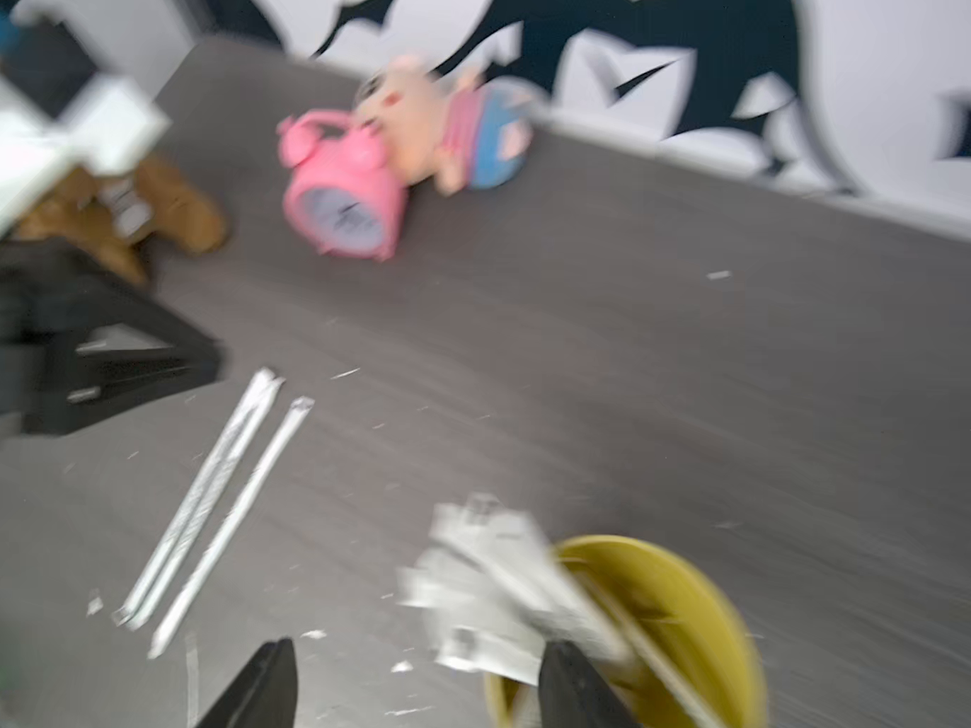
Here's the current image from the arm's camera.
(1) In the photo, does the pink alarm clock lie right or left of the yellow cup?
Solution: left
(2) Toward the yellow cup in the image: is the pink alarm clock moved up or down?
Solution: down
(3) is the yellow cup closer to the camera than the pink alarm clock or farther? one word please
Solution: closer
